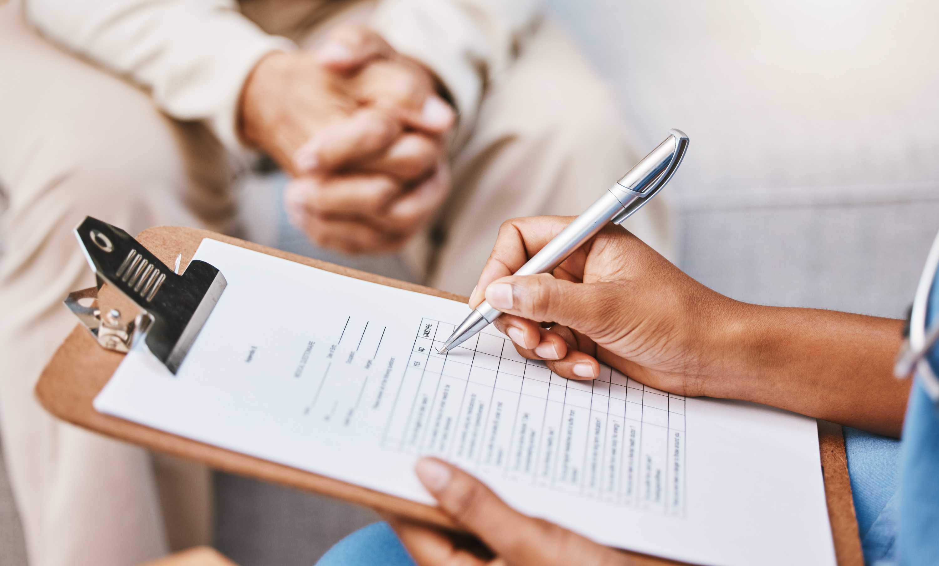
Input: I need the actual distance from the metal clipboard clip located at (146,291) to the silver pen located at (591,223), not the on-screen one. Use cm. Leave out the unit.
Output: 17.8
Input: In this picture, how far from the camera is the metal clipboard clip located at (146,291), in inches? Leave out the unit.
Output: 10.3
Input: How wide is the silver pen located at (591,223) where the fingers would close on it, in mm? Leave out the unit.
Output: 10
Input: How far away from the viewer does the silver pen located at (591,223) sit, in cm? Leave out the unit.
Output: 29.2
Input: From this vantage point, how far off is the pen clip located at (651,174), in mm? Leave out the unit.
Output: 287
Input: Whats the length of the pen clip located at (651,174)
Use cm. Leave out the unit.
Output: 4.7
